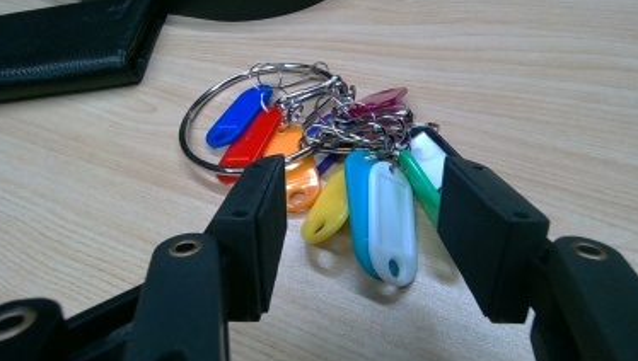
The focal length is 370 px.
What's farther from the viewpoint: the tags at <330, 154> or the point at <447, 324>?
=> the tags at <330, 154>
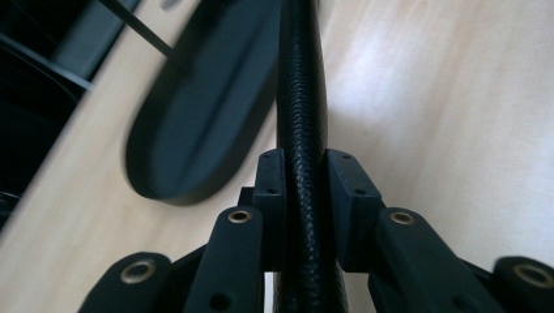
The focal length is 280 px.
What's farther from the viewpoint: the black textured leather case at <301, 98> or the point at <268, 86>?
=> the point at <268, 86>
